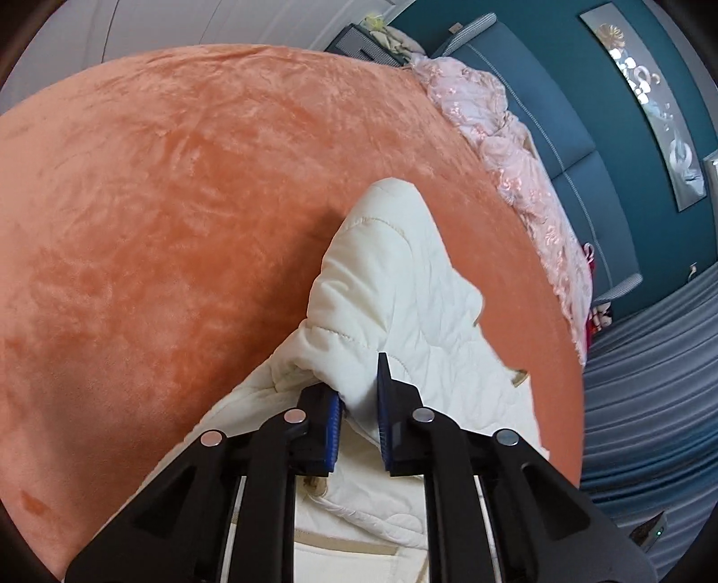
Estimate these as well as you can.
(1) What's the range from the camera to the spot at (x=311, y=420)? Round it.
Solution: 8 centimeters
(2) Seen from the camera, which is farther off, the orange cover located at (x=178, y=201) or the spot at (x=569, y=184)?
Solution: the spot at (x=569, y=184)
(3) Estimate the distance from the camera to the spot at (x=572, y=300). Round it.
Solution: 106 centimeters
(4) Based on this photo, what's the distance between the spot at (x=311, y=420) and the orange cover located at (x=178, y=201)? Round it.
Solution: 19 centimeters
